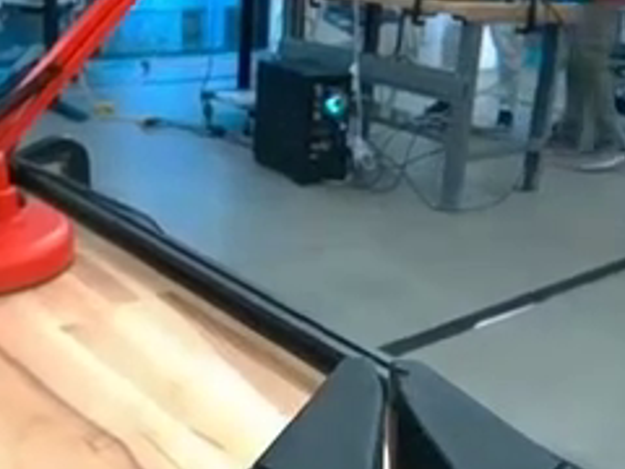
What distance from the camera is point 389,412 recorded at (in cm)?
9.2

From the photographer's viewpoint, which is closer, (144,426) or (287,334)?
(144,426)

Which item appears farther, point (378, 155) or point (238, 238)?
point (378, 155)

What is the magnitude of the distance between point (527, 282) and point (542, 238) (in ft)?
1.427

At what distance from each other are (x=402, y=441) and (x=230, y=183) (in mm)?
3149

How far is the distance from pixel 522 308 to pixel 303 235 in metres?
0.756

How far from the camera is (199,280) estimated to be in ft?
1.928

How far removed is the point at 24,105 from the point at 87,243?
0.114 meters

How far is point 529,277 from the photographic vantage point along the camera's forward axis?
2.572 meters

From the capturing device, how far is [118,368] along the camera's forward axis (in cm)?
47.9

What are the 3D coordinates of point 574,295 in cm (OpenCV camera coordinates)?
(76.8, 18.0, 247.3)

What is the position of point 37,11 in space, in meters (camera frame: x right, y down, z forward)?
(-1.248, -1.011, 3.900)

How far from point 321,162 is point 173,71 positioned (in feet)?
4.585

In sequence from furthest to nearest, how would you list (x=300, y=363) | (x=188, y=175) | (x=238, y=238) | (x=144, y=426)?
1. (x=188, y=175)
2. (x=238, y=238)
3. (x=300, y=363)
4. (x=144, y=426)

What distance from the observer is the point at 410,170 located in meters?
3.553

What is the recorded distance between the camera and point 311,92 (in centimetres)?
329.0

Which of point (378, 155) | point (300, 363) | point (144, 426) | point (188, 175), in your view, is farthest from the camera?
point (378, 155)

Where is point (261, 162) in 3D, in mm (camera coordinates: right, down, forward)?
(-209, -295, 3547)

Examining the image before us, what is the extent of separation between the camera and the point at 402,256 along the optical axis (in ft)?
8.643

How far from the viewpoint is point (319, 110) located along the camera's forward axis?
3321 mm

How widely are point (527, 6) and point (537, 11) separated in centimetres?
7.5

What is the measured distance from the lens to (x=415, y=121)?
3601 mm
